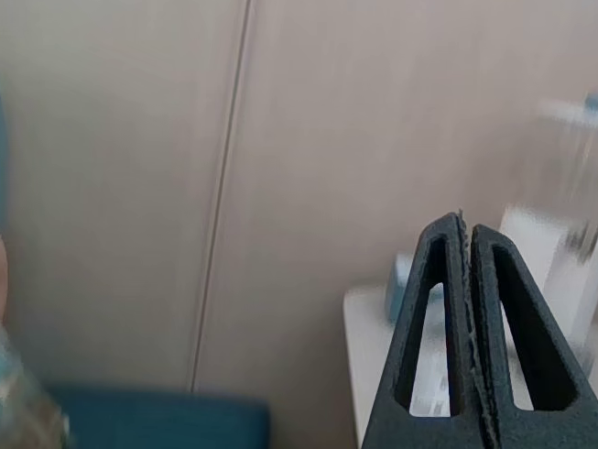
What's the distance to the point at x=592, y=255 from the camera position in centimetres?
96.6 cm

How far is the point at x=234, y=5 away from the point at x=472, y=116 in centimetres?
51.2 cm

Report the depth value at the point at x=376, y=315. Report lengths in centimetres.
114.9 cm

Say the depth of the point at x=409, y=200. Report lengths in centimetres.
127.8 cm

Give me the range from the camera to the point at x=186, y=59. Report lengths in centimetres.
119.9 cm

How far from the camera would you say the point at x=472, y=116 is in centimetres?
122.7 cm

